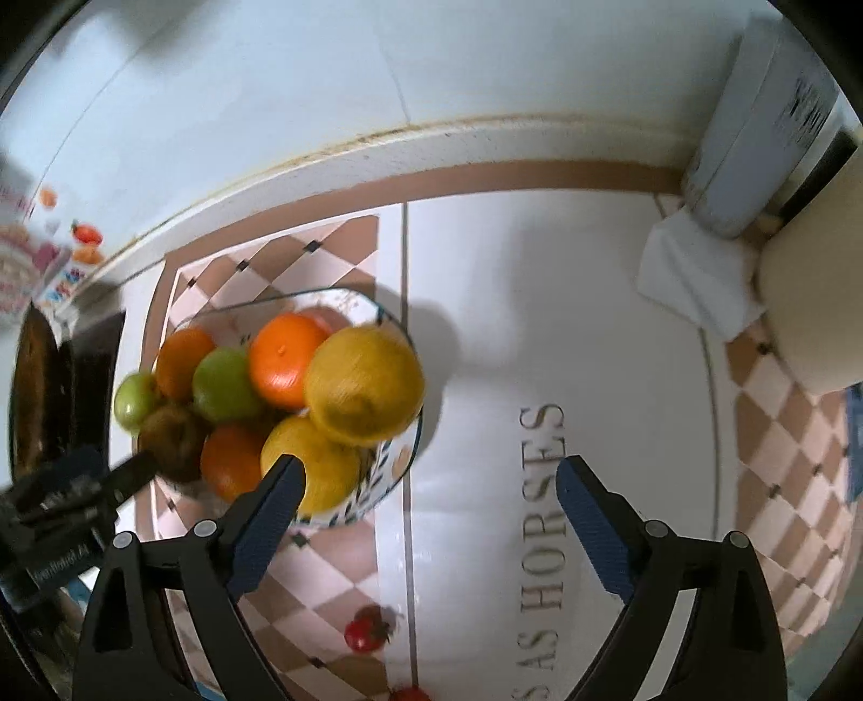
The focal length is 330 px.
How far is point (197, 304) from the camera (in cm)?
28.2
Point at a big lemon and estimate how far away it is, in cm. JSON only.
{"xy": [364, 386], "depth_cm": 14.5}
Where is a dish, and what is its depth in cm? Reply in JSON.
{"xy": [402, 469], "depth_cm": 17.9}
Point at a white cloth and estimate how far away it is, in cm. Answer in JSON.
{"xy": [692, 273], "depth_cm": 18.5}
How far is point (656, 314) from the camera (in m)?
0.199
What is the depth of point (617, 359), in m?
0.198
